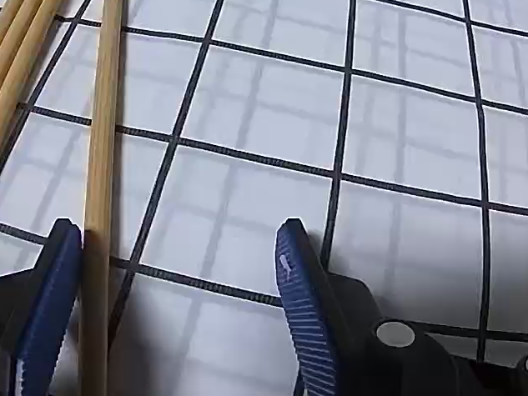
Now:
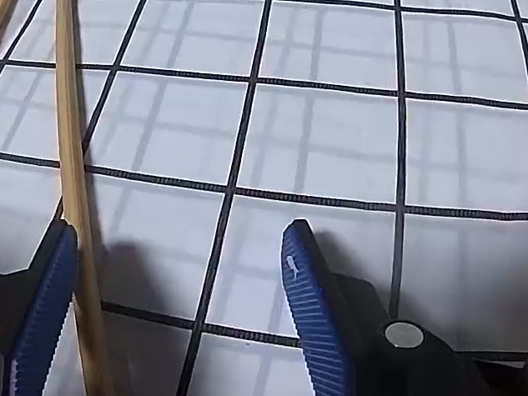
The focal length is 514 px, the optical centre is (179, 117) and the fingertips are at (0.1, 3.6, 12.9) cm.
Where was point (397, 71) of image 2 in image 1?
[472, 79]
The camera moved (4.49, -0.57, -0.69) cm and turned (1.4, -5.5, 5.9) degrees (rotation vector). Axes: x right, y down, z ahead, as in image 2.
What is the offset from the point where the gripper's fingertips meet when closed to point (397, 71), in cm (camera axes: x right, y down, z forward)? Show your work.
Same point in image 1: (472, 79)
Lens distortion: too large to triangulate
Depth ≈ 15.4 cm
Right of the camera ≈ 7.0 cm
Down from the camera ≈ -1.5 cm
Offset = (right, down, depth) - fingertips = (7.0, -1.5, 15.4) - (0.1, 3.6, 12.9) = (6.9, -5.1, 2.5) cm
Between the fingers? no
